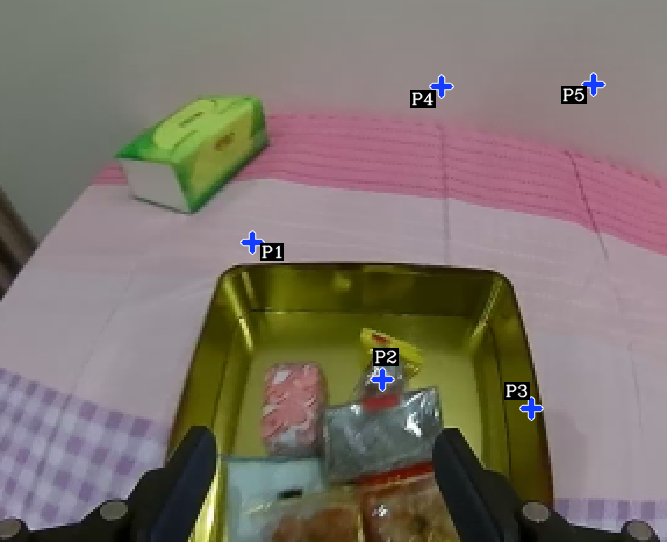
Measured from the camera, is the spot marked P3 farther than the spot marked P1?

No.

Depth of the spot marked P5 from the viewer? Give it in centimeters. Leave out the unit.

33.5

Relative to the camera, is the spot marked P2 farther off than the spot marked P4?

No.

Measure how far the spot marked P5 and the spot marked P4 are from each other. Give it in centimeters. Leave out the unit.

18.2

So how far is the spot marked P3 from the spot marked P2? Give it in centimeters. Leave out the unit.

8.0

